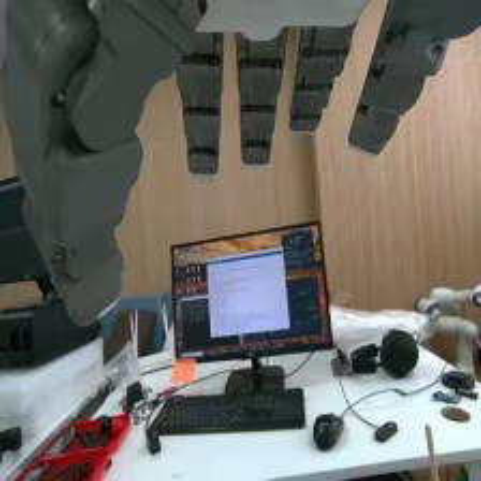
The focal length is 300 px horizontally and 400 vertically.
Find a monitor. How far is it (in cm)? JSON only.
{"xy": [256, 297], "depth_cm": 99.0}
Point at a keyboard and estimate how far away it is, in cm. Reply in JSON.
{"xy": [282, 409], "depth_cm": 80.7}
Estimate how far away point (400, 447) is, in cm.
63.4
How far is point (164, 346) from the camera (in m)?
2.295
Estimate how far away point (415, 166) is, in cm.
242.1
